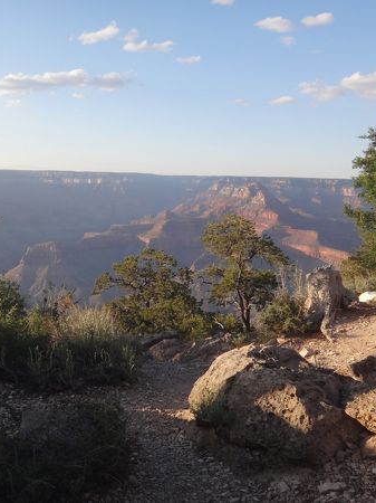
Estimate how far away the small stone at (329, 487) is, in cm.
407.4
